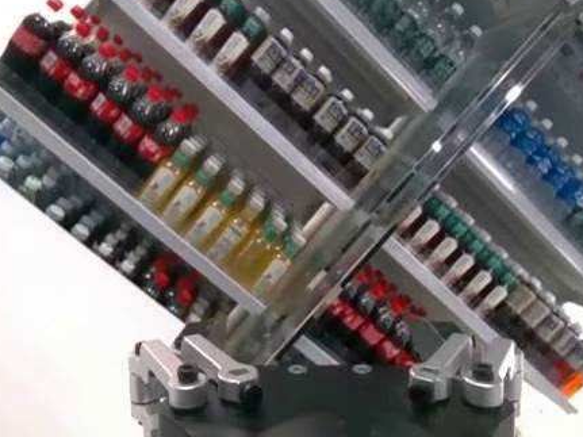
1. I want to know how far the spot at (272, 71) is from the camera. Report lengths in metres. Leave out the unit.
1.129
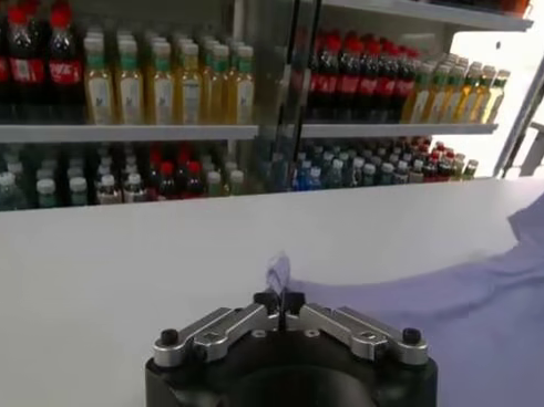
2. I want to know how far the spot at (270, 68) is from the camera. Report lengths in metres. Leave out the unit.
0.954
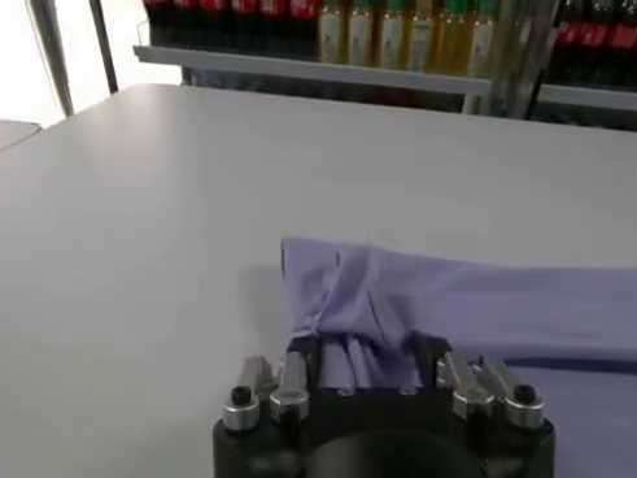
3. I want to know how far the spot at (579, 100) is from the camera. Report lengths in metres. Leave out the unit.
1.035
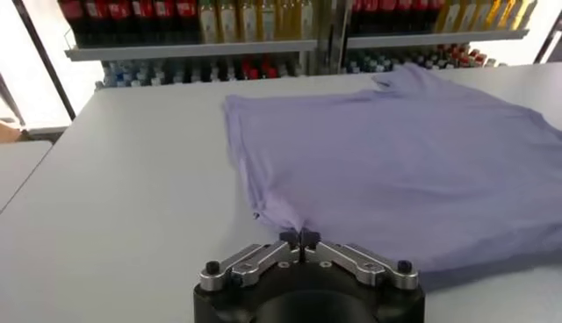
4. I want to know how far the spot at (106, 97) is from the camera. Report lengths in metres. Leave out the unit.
0.562
